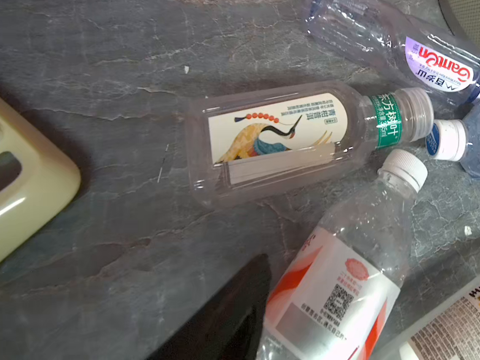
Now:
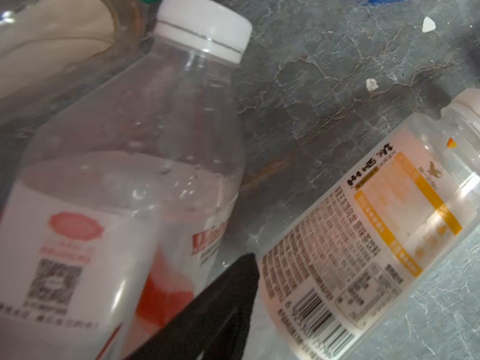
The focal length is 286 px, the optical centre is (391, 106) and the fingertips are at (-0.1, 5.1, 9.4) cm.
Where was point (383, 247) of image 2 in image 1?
out of view
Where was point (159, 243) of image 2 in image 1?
[387, 295]
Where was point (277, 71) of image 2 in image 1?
[413, 205]
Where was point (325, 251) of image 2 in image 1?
[464, 338]
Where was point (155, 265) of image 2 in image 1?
[381, 310]
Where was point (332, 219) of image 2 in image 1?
[466, 317]
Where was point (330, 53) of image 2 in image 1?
[445, 202]
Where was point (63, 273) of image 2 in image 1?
[344, 297]
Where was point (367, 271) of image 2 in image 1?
out of view
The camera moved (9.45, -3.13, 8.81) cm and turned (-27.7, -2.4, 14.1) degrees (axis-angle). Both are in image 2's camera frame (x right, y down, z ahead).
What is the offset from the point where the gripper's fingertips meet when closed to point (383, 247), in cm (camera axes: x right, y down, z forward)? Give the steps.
Same point in image 1: out of view, so can't triangulate
Depth by eye ≈ 11.0 cm
Right of the camera ≈ -0.3 cm
Down from the camera ≈ 5.1 cm
Offset = (right, down, depth) − fingertips = (-0.3, 5.1, 11.0) − (-0.1, 5.1, 9.4) = (-0.2, 0.0, 1.6) cm
Would closing now pinch that exact spot? maybe
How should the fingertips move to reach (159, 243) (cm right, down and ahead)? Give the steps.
Same point in image 1: (387, 295)
Lens distortion: small
With the camera's turn undone = (387, 295) rotated by (27.7, 2.4, -14.1) degrees = (422, 131)
Parallax in x = 422 − 159 = 263 px
Pixels from centre = 422 − 391 = 31 px
Depth = (focal length × move right − pixels from centre × move ahead) / parallax = (286 × 9.45 − 31 × 8.81) / 263 = (2702.7 − 273.11) / 263 = 2429.59 / 263 = 9.2 cm
Right of the camera ≈ -7.5 cm
Down from the camera ≈ 4.2 cm
Offset = (right, down, depth) − fingertips = (-7.5, 4.2, 9.2) − (-0.1, 5.1, 9.4) = (-7.4, -0.9, -0.2) cm
Would closing now pinch that exact spot? no
